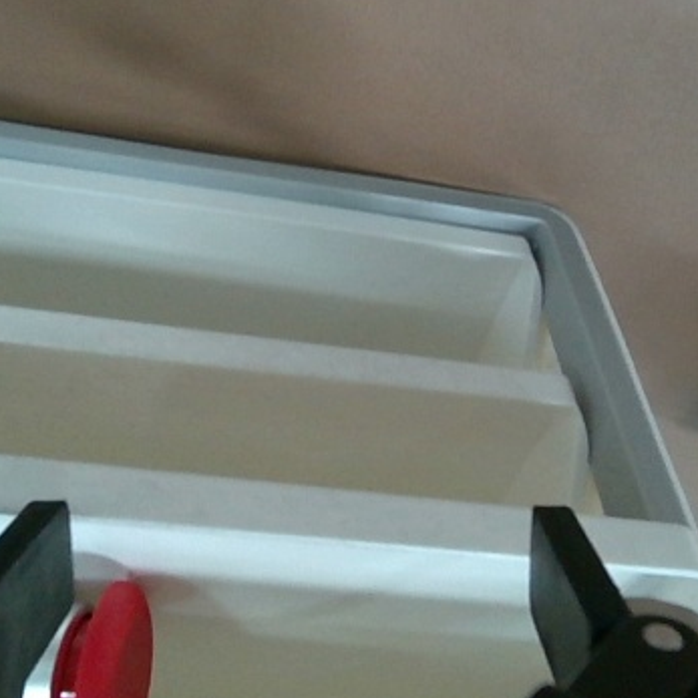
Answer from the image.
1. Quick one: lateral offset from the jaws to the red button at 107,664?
0.04 metres to the left.
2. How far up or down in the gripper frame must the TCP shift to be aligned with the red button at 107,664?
0.02 metres down.
